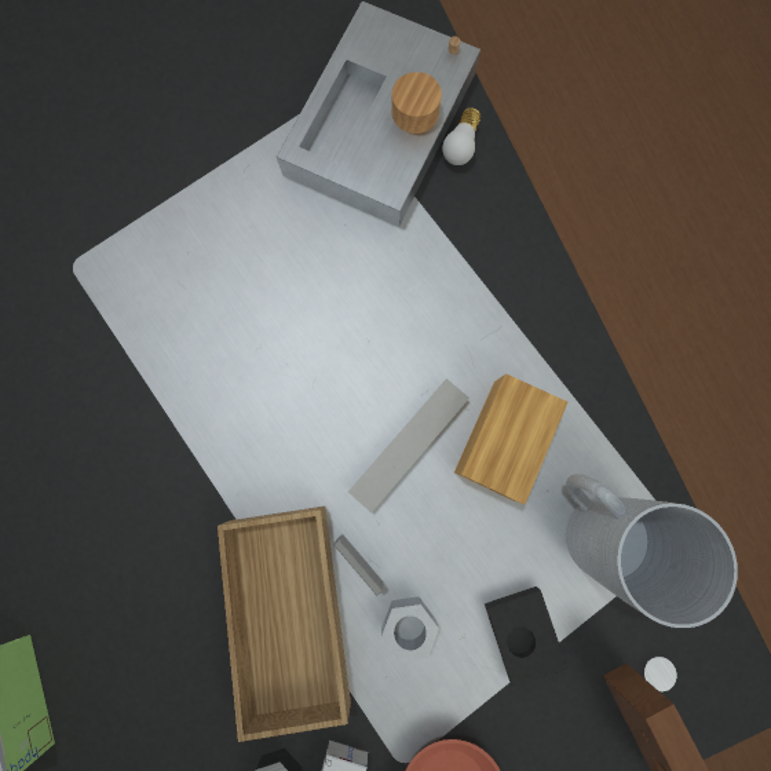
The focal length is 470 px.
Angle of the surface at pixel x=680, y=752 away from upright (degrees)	90
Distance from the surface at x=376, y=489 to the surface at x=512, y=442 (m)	0.11
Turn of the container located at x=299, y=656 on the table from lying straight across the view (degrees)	81
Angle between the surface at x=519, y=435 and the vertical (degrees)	90
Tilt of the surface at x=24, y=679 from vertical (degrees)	0
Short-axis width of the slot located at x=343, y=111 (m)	0.04
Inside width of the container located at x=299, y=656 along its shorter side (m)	0.07
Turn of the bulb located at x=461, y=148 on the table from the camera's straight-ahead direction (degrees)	23
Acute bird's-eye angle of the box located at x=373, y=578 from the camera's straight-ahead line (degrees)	41
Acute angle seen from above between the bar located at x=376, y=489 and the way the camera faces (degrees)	42
